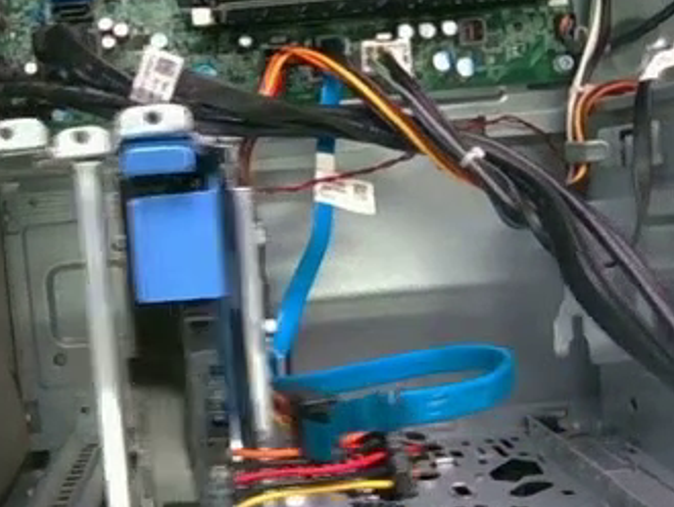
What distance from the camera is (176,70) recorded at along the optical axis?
256 mm

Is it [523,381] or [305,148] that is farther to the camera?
[523,381]

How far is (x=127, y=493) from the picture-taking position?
20.2 cm

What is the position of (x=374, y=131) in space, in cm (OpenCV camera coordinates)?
(1.3, -4.3, 29.1)

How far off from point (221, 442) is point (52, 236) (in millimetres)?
171

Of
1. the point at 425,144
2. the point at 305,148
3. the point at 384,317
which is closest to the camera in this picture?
the point at 425,144

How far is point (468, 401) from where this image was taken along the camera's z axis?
20.4cm

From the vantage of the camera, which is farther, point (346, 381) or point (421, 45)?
point (421, 45)

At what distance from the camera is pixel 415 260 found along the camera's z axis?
1.204 feet

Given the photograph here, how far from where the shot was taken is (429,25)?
1.088ft

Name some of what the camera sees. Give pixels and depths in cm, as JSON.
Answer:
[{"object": "metal cage", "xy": [60, 340], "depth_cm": 34.2}, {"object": "disk", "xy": [178, 219], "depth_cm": 19.5}]

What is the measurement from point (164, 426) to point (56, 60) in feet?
0.473

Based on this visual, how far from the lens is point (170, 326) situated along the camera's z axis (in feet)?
0.661

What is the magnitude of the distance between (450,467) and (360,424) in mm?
130

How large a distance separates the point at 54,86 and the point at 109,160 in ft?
0.308

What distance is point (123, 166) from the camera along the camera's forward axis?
18.8 centimetres

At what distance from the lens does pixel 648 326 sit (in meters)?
0.250

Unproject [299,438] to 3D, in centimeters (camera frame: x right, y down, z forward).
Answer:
(-1.0, 4.9, 21.8)
